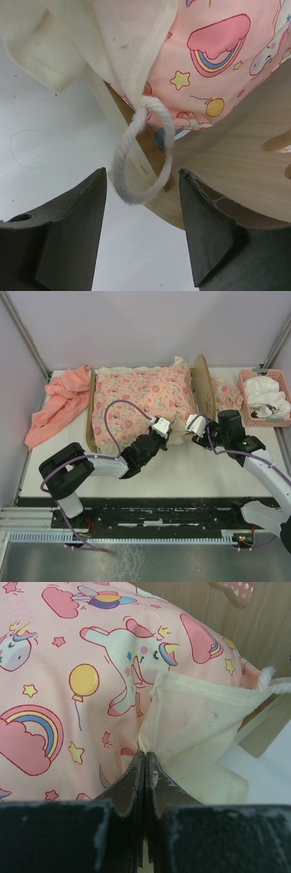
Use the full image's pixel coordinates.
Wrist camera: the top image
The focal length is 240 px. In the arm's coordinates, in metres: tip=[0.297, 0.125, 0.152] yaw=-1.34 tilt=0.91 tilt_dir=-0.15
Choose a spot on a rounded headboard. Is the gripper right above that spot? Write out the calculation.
Rounded headboard: at (255, 152)
Where the gripper would land: (90, 153)
Error right in the image ≈ 0.080 m
Error up in the image ≈ 0.011 m
Image right, in the arm's axes = (cos(yaw), sin(yaw)) = (cos(-1.34), sin(-1.34)) = (0.229, -0.973)
Image up, in the arm's axes = (-sin(yaw), cos(yaw)) = (0.973, 0.229)
Move = error right × image right + error up × image up = 0.080 × (0.229, -0.973) + 0.011 × (0.973, 0.229) = (0.029, -0.075) m
Target = tip + move = (0.297, 0.125) + (0.029, -0.075) = (0.326, 0.050) m
Distance to move = √(0.029² + (-0.075)²) = 0.080 m
Lined up (within 0.02 m)? 0.080 ≥ 0.02, so no
